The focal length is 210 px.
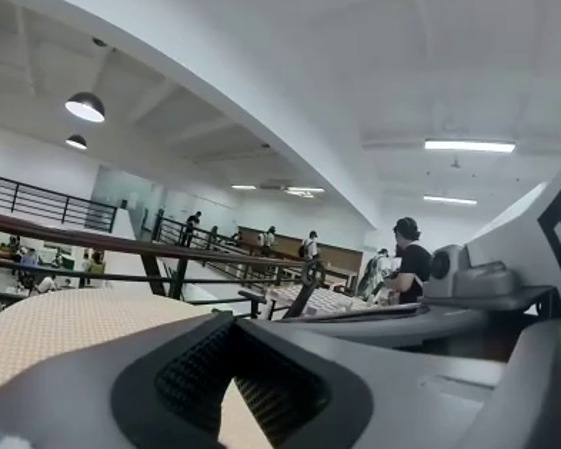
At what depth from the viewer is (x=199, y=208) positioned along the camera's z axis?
309.81 inches

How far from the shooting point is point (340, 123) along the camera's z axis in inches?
150.79

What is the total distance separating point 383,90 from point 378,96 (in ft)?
0.537

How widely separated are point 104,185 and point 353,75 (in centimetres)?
789.6

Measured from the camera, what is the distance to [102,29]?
0.737 metres

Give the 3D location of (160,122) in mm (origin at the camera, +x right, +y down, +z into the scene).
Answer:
(-3555, -3150, 5442)

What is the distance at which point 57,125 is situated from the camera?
12.374 feet

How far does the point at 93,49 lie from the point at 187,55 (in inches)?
139.99

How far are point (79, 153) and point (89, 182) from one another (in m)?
1.042

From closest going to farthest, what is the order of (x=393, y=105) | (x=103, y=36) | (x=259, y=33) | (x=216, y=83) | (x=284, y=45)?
(x=103, y=36)
(x=216, y=83)
(x=259, y=33)
(x=284, y=45)
(x=393, y=105)

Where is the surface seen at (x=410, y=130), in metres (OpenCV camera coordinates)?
(2.809, -1.897, 4.148)

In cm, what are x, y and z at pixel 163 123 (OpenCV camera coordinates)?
(-350.0, -313.1, 552.8)

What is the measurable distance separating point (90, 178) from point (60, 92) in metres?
2.993

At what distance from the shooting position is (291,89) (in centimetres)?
242.3

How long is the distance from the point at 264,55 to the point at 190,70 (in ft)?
3.718

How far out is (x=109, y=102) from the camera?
4.209 meters

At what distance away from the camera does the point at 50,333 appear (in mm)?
409

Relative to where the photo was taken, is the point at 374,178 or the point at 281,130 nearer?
the point at 281,130

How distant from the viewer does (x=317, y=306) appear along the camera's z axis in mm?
1910

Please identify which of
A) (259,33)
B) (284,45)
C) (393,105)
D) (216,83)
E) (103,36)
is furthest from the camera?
(393,105)

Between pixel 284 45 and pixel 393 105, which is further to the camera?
pixel 393 105

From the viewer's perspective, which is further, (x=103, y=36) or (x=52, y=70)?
(x=52, y=70)

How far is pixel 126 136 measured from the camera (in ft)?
18.543
